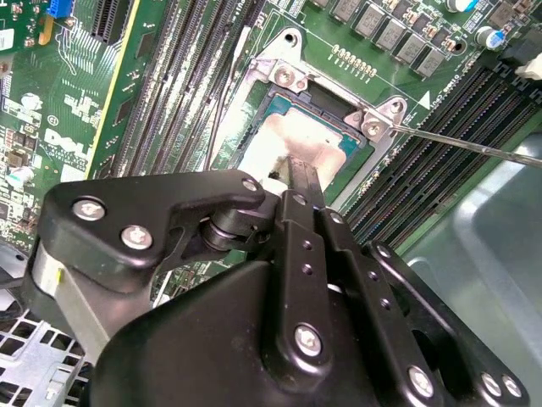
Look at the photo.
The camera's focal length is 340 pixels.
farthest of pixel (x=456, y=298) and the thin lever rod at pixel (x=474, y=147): Pixel (x=456, y=298)
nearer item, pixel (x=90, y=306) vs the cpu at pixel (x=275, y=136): Pixel (x=90, y=306)
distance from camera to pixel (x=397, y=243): 0.193 meters
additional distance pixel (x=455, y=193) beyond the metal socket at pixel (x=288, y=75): 0.031 meters
